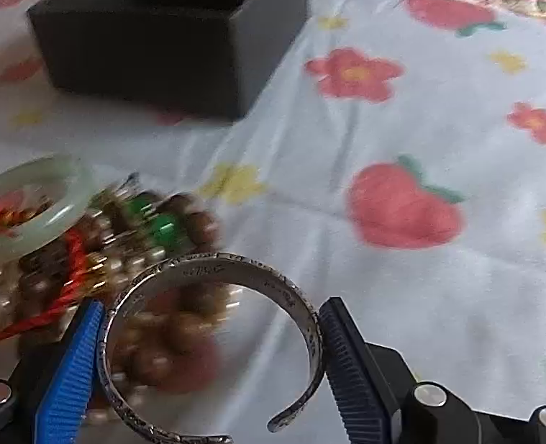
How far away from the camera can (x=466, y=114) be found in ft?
0.70

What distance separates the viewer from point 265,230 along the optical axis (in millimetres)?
169

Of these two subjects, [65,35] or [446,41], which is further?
[446,41]

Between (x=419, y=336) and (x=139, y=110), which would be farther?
(x=139, y=110)

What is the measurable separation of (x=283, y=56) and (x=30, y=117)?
0.496 feet

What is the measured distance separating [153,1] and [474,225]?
0.27 metres

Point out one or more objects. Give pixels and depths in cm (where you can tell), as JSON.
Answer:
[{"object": "open black box", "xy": [172, 29], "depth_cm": 17.7}, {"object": "silver cuff bangle", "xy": [208, 345]}, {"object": "pale green jade bangle", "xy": [28, 209]}]

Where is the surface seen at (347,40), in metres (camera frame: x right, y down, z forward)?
(0.050, -0.114, 0.264)

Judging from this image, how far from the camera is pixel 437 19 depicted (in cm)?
28.7

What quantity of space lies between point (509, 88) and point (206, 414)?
0.777 feet

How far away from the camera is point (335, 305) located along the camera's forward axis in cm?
11.1

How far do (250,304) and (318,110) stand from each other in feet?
0.37

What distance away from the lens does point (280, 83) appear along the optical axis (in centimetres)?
23.3

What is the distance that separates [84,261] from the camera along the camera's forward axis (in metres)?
0.14

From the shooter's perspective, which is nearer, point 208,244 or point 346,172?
point 208,244

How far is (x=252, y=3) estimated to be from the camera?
177 mm

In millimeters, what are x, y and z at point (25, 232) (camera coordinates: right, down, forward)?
(-85, 5, 137)

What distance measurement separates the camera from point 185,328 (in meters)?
0.14
